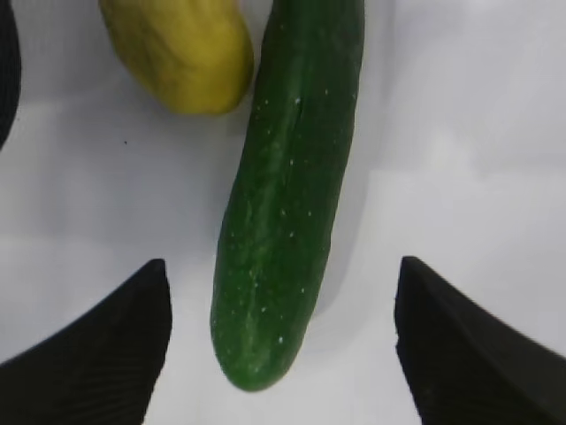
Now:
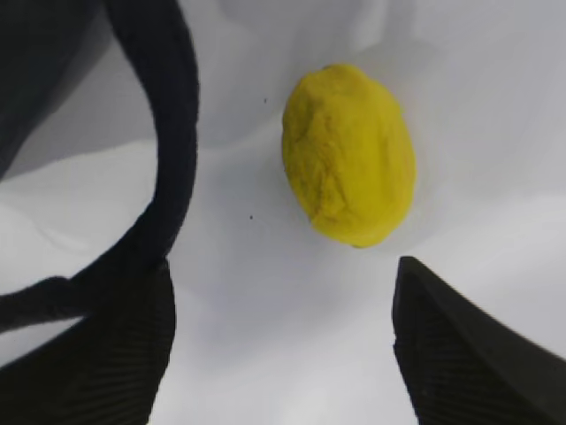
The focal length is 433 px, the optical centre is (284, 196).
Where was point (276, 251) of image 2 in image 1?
[169, 168]
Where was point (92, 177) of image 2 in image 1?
out of view
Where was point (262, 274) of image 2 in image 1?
[158, 195]
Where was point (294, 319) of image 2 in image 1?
[197, 236]
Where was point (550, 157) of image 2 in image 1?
[410, 31]
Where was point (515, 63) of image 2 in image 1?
out of view
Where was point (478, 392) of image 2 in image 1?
on the gripper
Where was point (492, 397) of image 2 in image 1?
on the gripper
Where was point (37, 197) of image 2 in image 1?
out of view
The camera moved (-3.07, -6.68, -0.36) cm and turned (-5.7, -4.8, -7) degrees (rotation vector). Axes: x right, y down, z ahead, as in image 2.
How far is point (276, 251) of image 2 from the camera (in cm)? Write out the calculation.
Same point in image 1: (169, 168)
Lens distortion: small
With the camera's turn undone = (169, 168) rotated by (5.7, 4.8, 7) degrees = (213, 114)
Parallax in y = 114 - 251 = -137 px
Pixels from centre = 114 - 196 = -82 px
Depth = (focal length * move down - pixels from centre * move ahead) / parallax = (433 * (-6.68) - (-82) * (-0.36)) / (-137) = (-2892.44 - 29.52) / (-137) = -2921.96 / (-137) = 21.3 cm
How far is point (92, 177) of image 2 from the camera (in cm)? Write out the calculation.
Same point in image 1: out of view, so can't triangulate
Depth by eye ≈ 22.9 cm
